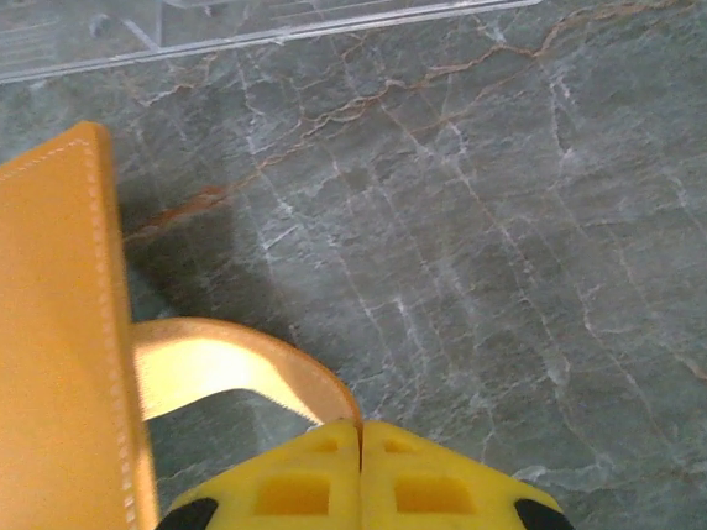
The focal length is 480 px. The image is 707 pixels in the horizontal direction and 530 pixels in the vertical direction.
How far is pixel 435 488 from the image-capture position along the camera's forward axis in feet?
0.232

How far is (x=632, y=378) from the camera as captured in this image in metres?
0.096

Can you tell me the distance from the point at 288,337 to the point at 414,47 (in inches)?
2.94

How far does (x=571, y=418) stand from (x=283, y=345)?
6.4 centimetres

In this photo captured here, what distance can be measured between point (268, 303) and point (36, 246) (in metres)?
0.051

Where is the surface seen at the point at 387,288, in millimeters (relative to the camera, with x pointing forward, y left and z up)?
(111, -8, -5)

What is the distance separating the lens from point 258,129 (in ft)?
0.401

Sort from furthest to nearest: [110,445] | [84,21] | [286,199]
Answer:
[84,21]
[286,199]
[110,445]

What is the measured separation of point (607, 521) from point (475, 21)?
11.1 centimetres

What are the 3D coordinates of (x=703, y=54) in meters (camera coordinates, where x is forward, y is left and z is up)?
(0.095, -0.071, 0.042)

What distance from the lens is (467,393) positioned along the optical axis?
10.5 cm

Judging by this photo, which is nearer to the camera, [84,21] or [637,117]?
[637,117]

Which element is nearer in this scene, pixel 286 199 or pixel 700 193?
pixel 700 193

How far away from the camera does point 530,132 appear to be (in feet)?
0.340

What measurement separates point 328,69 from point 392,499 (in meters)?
0.096

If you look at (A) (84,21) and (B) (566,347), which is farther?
(A) (84,21)

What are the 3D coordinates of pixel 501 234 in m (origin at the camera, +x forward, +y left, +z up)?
(0.104, -0.032, 0.007)

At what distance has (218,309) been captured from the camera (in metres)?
0.123

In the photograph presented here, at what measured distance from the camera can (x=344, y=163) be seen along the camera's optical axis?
0.379 ft

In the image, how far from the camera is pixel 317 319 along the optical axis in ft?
0.378

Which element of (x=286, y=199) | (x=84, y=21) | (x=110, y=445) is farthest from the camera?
(x=84, y=21)

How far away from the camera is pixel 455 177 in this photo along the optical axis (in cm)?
10.8

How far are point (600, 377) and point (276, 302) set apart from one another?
0.242ft
